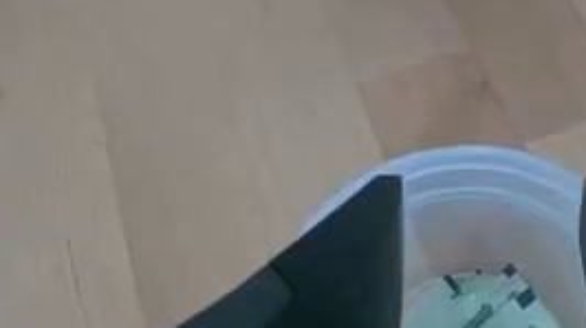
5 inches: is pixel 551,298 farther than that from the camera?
yes
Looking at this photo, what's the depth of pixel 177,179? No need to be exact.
Depth: 10 inches.
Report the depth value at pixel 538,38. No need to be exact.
Roughly 10 inches.
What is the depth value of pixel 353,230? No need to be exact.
That's 3 inches.
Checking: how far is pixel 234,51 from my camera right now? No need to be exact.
It's 11 inches away.
